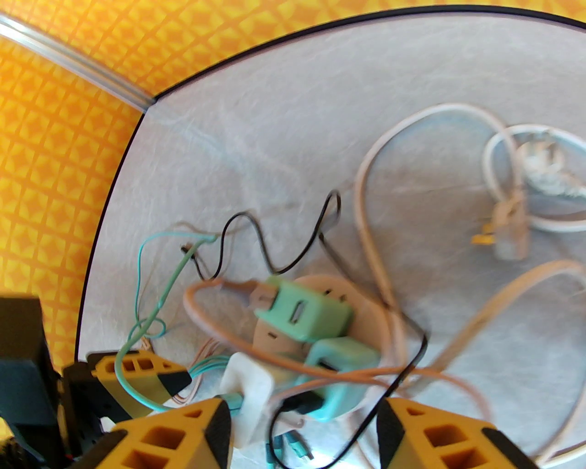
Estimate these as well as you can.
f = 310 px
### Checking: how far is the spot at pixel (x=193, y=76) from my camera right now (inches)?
20.1 inches from the camera.

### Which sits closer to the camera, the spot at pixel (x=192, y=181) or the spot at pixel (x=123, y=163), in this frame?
That would be the spot at pixel (x=192, y=181).

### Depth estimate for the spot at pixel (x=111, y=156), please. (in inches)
The depth is 22.8 inches.

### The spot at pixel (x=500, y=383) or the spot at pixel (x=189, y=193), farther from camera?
The farther one is the spot at pixel (x=189, y=193).

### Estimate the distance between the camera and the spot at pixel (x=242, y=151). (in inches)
Approximately 13.1 inches.

